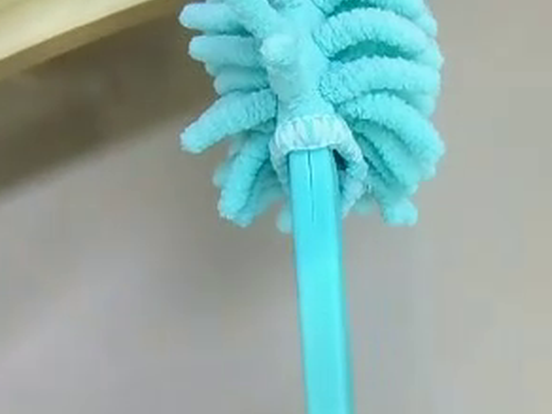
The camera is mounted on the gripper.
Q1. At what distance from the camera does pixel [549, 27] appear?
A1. 45.2cm

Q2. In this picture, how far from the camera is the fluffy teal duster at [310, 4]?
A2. 14.0cm

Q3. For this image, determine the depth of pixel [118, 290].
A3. 37.4cm

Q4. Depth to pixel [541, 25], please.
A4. 45.2cm

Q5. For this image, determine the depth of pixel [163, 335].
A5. 37.1cm

